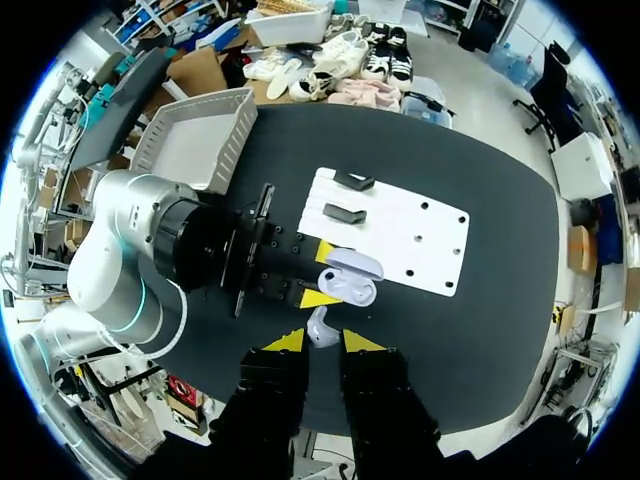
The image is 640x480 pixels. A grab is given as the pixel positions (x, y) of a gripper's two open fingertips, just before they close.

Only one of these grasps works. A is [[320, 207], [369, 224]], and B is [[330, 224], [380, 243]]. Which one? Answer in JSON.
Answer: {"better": "A", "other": "slips"}

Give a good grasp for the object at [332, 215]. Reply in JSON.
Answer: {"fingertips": [[341, 229], [347, 205]]}

